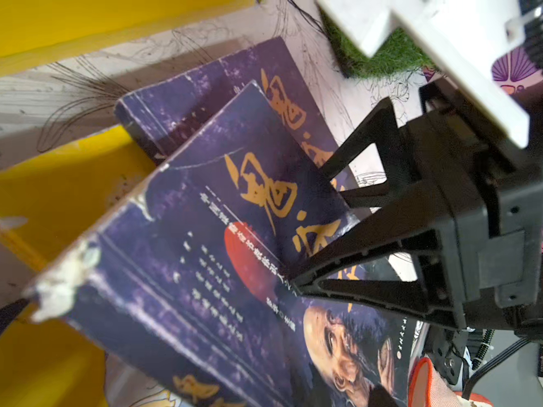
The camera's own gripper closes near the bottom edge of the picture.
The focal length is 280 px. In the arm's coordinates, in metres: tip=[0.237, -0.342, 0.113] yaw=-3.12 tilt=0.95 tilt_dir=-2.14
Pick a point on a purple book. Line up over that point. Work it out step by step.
Purple book: at (205, 217)
Going straight down, the gripper lands at: (274, 395)
Offset right in the image: about -0.030 m
Offset up in the image: about 0.062 m
Image right, in the arm's axes = (cos(yaw), sin(yaw)) = (cos(-3.12), sin(-3.12)) = (-1.000, -0.022)
Image up, in the arm's axes = (-sin(yaw), cos(yaw)) = (0.022, -1.000)
Move = offset right * image right + offset up * image up = -0.030 * (-1.000, -0.022) + 0.062 * (0.022, -1.000) = (0.031, -0.061) m
Target = tip + move = (0.237, -0.342) + (0.031, -0.061) = (0.268, -0.403) m
Distance to move = sqrt(0.031^2 + (-0.061)^2) = 0.068 m
Lined up to begin with (within 0.02 m)? 0.068 >= 0.02, so no
